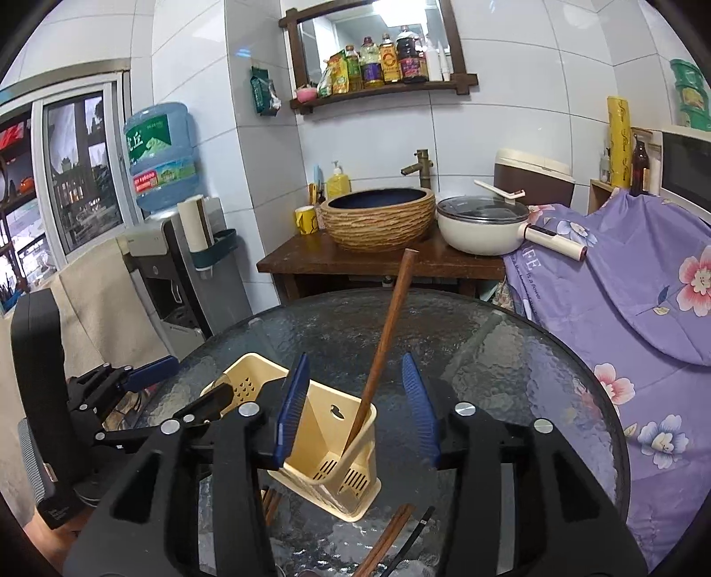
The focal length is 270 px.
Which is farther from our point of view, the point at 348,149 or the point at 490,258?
the point at 348,149

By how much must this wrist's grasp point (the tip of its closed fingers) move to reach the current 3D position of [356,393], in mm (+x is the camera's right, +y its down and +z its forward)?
(1, 119, 252)

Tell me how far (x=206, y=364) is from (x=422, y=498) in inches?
17.70

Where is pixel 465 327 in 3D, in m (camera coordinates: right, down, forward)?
(0.203, 0.074, 0.471)

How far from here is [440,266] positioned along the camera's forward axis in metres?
0.707

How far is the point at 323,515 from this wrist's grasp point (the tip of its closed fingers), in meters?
0.235

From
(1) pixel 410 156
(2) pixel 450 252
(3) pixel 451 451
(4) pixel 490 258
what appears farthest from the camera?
(1) pixel 410 156

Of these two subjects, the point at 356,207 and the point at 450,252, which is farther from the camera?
the point at 356,207

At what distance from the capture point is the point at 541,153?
2.641 feet

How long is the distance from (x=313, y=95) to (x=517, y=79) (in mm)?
823

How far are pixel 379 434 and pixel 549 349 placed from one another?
31.6cm

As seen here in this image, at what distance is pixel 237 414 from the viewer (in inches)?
3.06

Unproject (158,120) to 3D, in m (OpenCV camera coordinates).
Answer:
(-0.646, -0.548, 0.600)

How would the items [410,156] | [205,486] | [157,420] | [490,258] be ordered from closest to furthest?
[205,486] → [157,420] → [490,258] → [410,156]

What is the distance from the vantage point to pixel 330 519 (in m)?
0.216

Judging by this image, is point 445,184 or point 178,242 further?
point 445,184

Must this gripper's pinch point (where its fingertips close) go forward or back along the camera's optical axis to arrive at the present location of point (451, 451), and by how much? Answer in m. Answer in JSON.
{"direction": "back", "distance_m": 0.063}

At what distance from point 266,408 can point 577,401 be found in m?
0.415

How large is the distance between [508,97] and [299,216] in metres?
0.992

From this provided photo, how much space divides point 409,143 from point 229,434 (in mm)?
1131

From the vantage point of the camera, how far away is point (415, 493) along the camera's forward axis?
0.232m

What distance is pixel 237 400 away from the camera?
0.233 m

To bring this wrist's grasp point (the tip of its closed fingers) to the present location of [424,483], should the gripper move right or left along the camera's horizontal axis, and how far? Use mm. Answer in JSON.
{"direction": "right", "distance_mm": 76}

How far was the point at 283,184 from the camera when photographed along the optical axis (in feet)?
3.382

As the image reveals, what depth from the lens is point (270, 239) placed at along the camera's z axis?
99.1 cm

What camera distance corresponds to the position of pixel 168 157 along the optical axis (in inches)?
26.91

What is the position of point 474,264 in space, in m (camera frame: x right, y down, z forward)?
(0.321, -0.060, 0.686)
